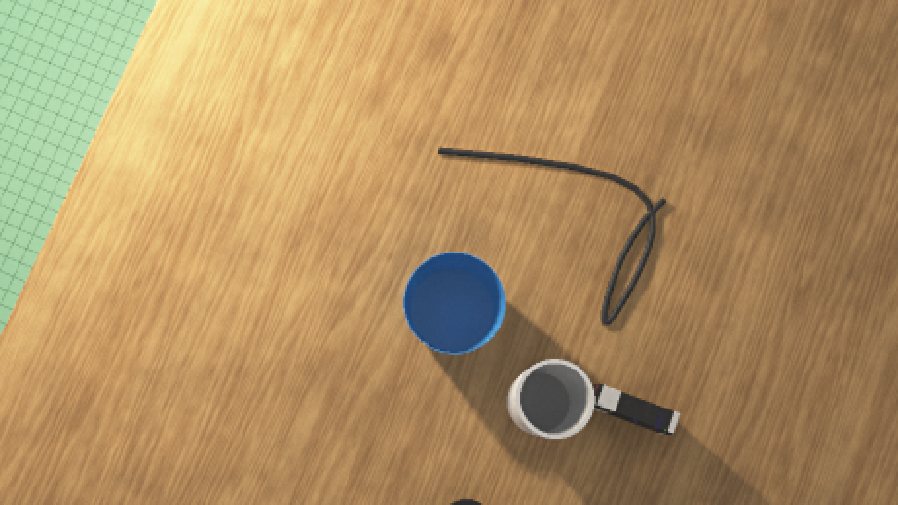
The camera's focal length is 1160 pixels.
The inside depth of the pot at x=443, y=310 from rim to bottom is 0.067 m.
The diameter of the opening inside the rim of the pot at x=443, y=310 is 0.099 m.
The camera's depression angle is 81 degrees.
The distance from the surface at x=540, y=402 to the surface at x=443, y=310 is 0.138 m.
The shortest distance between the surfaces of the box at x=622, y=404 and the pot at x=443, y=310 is 0.115 m.
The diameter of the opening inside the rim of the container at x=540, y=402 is 0.066 m.
